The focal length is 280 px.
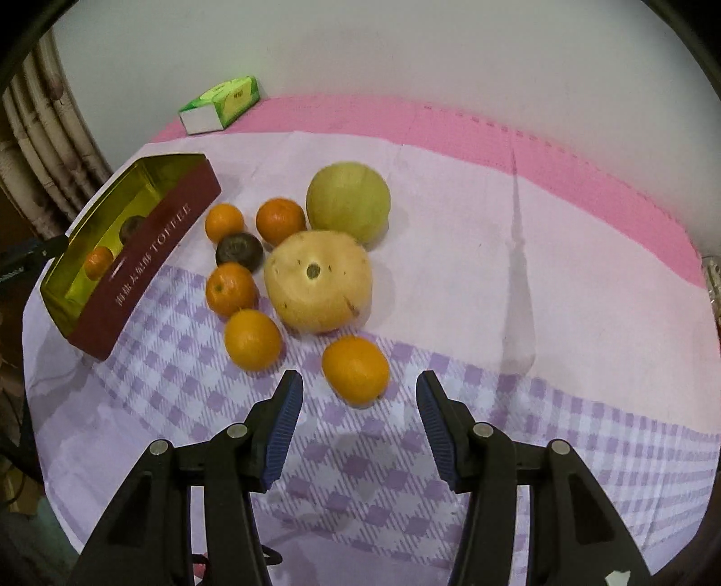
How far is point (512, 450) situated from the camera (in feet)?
0.204

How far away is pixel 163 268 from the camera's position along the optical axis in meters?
0.220

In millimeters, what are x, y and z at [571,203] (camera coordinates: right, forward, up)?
(264, 253, 127)

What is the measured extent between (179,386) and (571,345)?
30.1 cm

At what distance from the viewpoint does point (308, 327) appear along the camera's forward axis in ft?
0.528

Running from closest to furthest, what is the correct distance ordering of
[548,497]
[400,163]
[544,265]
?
1. [548,497]
2. [544,265]
3. [400,163]

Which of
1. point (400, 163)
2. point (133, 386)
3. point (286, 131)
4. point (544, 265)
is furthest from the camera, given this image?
point (286, 131)

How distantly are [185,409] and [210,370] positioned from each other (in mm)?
36

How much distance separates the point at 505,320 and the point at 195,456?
0.202m

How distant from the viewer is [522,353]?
165 mm

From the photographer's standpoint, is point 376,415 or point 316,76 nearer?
point 376,415

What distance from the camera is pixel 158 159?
0.258 metres

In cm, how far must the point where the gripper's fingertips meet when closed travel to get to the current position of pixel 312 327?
4.8

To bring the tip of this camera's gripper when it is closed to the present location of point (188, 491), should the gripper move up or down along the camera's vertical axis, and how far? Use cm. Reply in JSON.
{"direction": "down", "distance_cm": 2.0}

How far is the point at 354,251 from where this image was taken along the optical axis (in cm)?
16.0

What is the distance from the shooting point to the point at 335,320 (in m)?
0.159

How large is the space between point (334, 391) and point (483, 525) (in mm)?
133

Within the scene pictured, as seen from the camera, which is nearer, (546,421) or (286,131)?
(546,421)

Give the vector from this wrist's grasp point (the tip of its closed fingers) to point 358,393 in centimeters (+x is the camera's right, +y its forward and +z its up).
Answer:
(-0.1, 1.5, -1.1)

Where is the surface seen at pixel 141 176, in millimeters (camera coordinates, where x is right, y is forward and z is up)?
(-314, 278, 187)

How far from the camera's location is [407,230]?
22.7cm

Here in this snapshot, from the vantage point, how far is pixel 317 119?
0.341 meters

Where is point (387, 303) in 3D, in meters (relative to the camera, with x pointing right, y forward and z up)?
(0.020, 0.195, 0.002)

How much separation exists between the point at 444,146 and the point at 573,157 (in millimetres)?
244

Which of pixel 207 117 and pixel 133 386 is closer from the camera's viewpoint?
pixel 133 386

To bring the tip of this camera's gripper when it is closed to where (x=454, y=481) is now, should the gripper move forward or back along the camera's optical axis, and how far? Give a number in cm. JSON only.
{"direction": "back", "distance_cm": 6.6}

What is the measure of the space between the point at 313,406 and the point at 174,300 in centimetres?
15.2
